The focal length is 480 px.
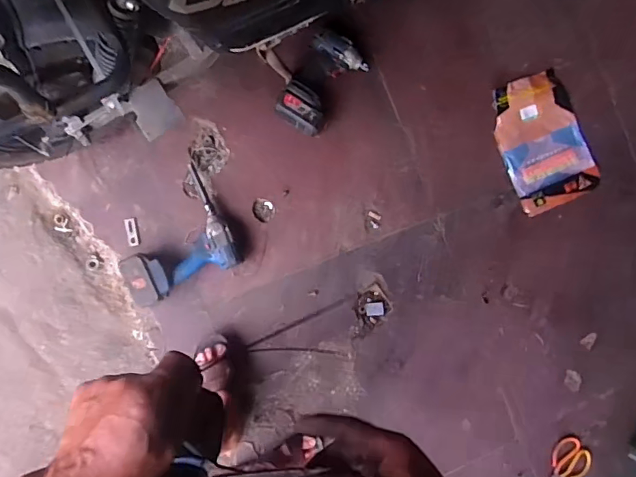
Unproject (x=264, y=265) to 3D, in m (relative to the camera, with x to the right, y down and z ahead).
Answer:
(-0.126, 0.064, 1.150)

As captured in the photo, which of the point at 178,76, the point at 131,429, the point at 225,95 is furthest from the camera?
the point at 225,95

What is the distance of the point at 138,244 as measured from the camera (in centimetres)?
111.7

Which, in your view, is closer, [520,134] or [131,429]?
[131,429]

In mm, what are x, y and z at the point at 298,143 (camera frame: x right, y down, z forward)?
(-46, -225, 1141)

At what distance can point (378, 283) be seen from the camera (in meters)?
1.15

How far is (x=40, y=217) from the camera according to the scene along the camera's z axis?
1122 millimetres

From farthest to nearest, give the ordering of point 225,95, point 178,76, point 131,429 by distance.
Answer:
point 225,95
point 178,76
point 131,429

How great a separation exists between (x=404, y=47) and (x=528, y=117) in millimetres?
360

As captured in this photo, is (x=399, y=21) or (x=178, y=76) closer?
(x=178, y=76)

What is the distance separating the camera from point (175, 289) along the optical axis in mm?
1121

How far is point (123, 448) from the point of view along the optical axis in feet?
1.10

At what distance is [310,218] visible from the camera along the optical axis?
115.6 centimetres

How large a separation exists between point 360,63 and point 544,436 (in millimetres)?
1011

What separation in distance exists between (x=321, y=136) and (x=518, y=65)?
53.7 centimetres

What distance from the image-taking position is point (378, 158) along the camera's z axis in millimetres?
1155

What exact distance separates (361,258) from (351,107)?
36.5 cm

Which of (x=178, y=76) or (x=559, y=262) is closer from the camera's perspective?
(x=178, y=76)

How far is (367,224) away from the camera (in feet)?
3.79

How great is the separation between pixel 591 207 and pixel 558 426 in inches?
21.56

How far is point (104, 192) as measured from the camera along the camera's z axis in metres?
1.11

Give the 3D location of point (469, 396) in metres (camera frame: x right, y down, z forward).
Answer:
(0.370, 0.383, 1.138)

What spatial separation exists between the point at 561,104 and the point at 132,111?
1010 millimetres
